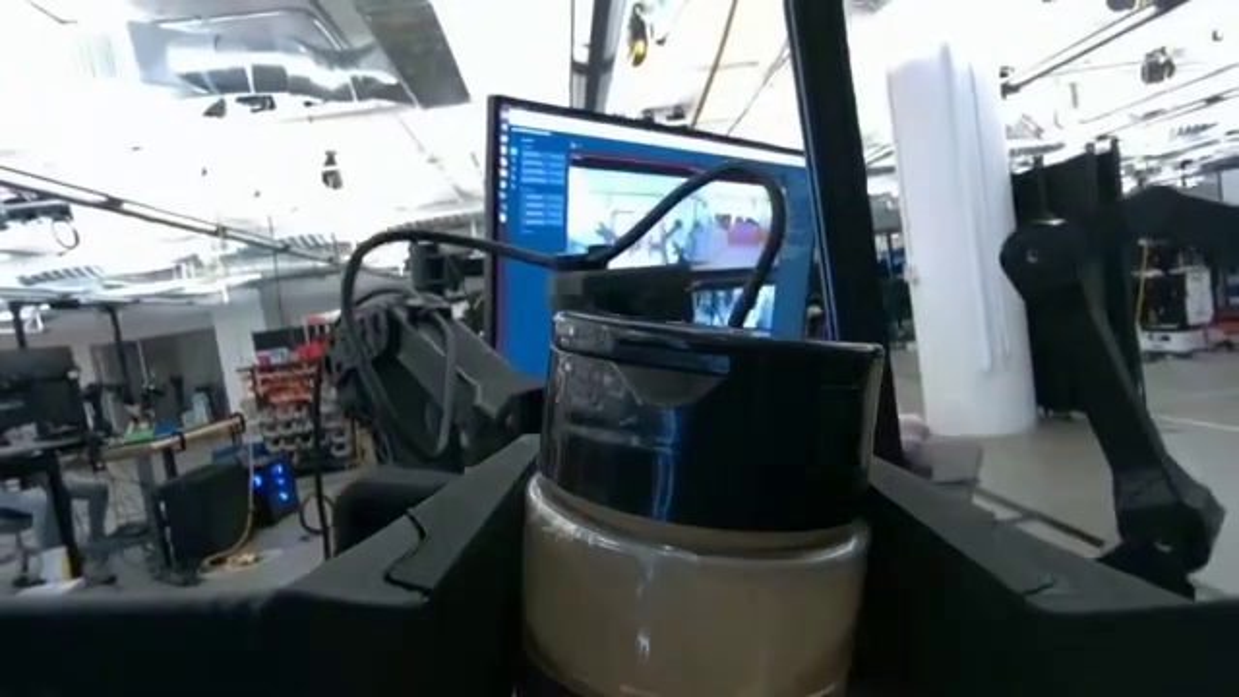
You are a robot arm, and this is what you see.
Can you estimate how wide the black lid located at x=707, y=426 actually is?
2.3 cm
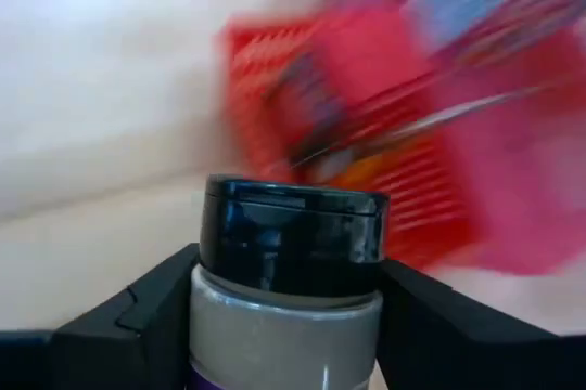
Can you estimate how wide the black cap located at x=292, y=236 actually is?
2.2 cm
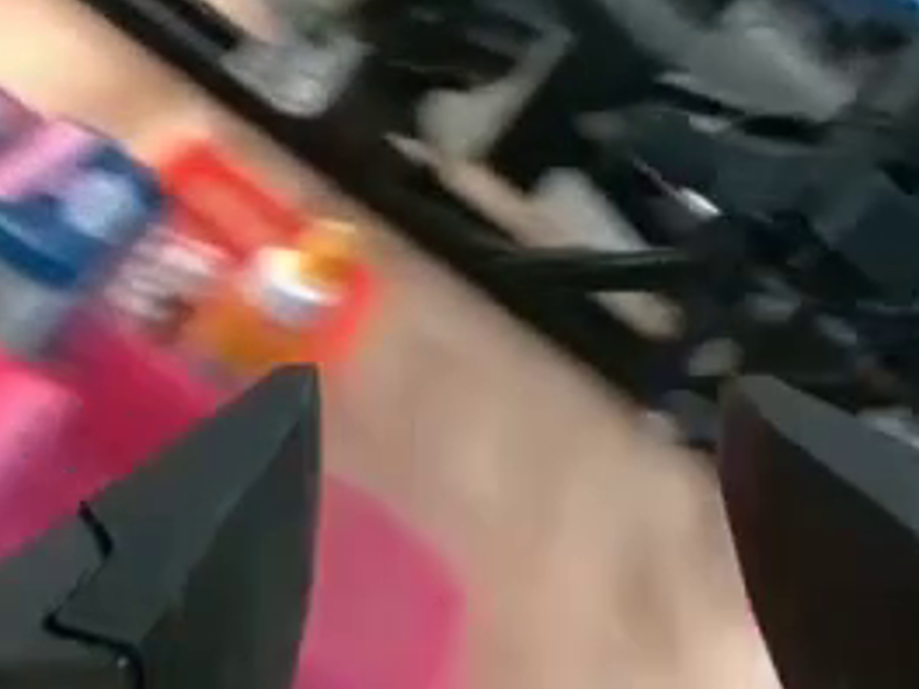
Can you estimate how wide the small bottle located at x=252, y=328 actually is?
3.2 cm
